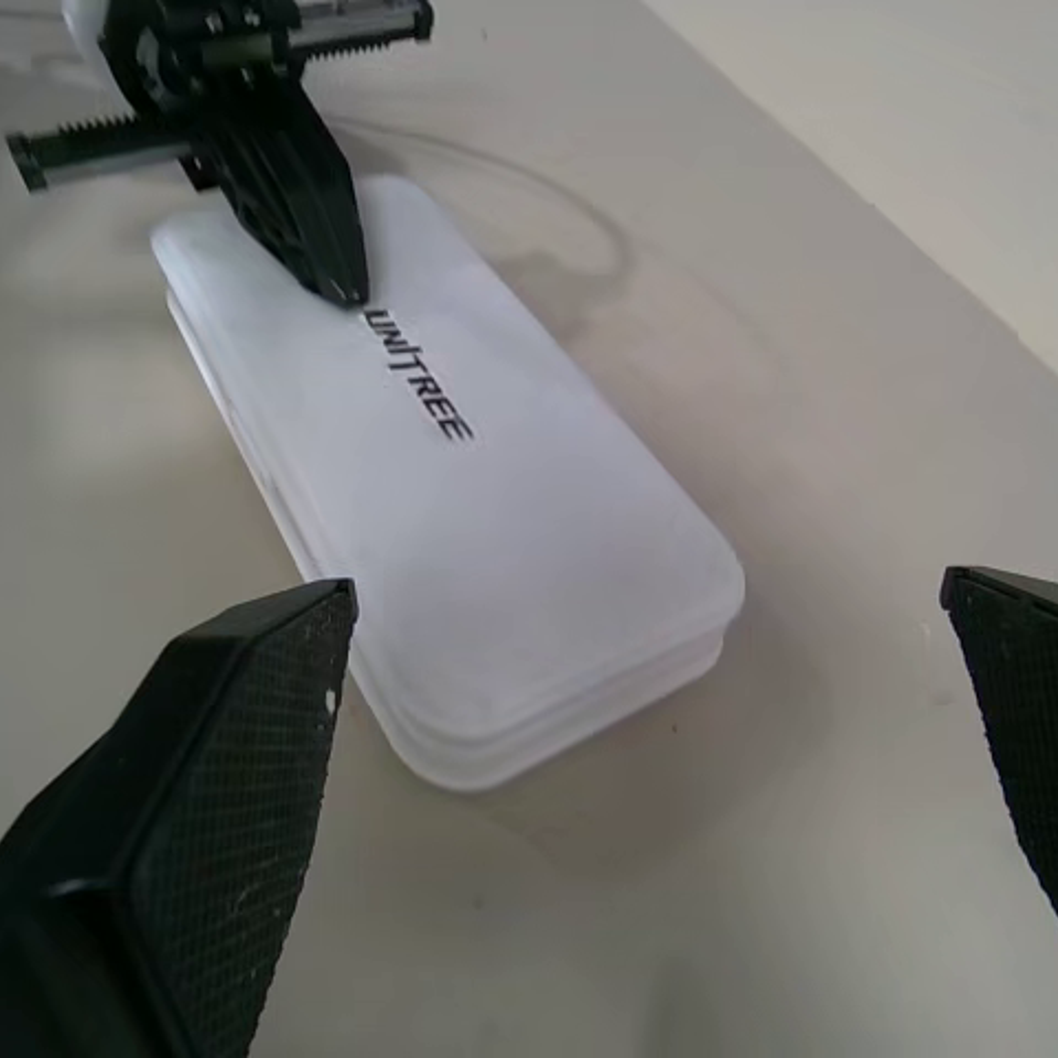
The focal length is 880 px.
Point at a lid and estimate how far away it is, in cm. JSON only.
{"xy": [446, 461], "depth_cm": 21.7}
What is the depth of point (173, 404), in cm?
26.2
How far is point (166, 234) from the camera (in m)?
0.269
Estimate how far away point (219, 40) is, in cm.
23.4
